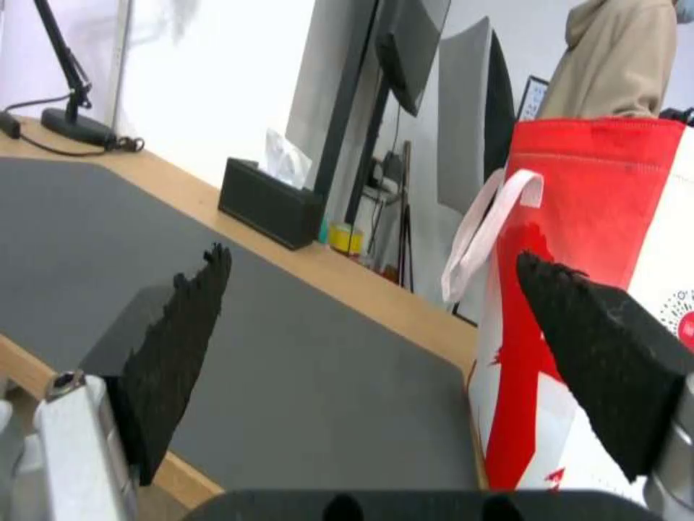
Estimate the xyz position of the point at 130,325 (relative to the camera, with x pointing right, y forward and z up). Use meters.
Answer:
(-0.053, 0.085, -0.012)

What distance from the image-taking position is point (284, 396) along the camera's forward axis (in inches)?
14.94

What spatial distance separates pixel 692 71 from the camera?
2443mm

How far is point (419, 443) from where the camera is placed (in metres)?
0.397

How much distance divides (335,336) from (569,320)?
0.435 metres

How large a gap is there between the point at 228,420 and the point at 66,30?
111.9 centimetres

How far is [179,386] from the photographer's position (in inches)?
3.80

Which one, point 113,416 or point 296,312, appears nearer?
point 113,416

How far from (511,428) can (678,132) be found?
0.203 m

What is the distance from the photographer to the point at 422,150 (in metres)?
2.967

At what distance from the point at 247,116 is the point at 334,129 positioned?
246 mm

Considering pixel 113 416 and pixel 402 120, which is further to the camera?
pixel 402 120

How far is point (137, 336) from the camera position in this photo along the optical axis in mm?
83

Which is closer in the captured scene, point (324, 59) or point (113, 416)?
point (113, 416)

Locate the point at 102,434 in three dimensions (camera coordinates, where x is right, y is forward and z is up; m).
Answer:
(-0.047, 0.067, -0.025)

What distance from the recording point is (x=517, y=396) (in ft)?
0.978

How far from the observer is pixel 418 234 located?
10.037 feet
